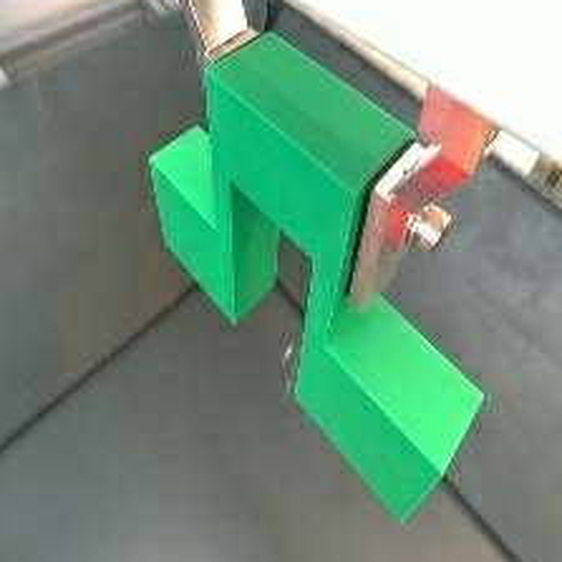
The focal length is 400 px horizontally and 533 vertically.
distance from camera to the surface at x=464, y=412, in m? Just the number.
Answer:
0.145
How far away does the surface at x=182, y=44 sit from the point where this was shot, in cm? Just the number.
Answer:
42.0
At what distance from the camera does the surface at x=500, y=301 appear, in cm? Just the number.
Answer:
35.2
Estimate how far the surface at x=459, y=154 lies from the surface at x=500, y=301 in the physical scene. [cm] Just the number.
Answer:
30.1
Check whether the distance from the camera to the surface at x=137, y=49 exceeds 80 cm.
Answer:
no
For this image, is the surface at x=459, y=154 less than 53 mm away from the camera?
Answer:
no
